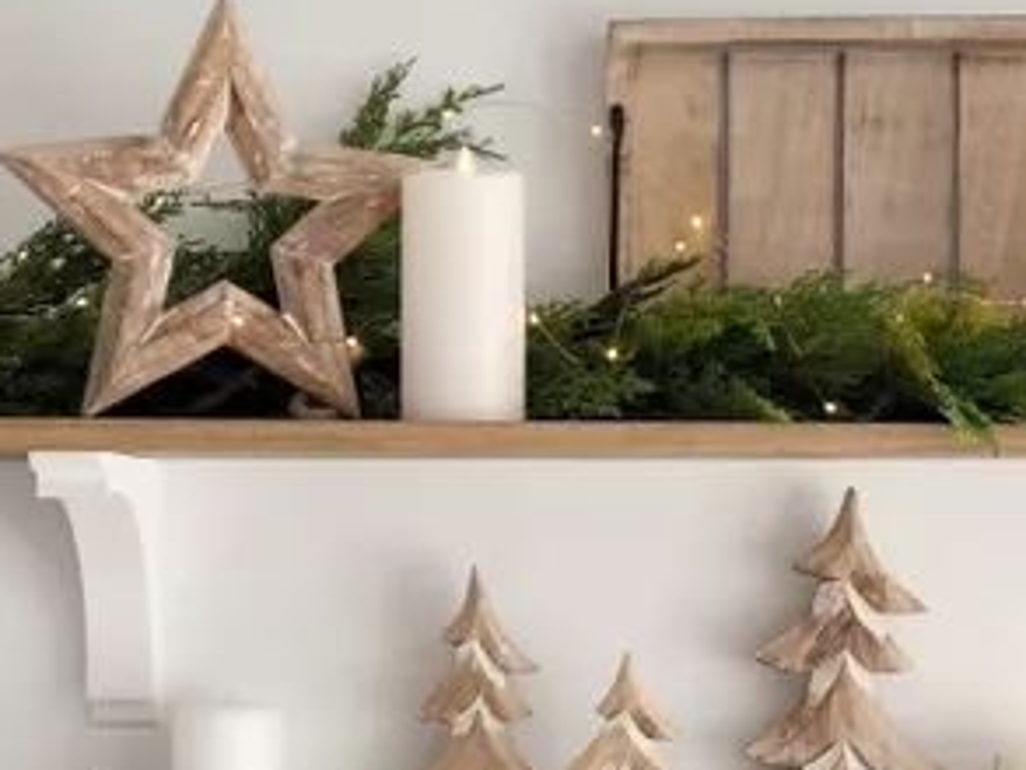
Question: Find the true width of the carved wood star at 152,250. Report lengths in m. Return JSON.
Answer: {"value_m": 0.23}

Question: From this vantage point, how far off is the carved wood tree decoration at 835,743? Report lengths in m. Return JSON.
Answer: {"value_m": 2.53}

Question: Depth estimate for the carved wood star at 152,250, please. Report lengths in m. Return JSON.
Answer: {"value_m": 2.43}

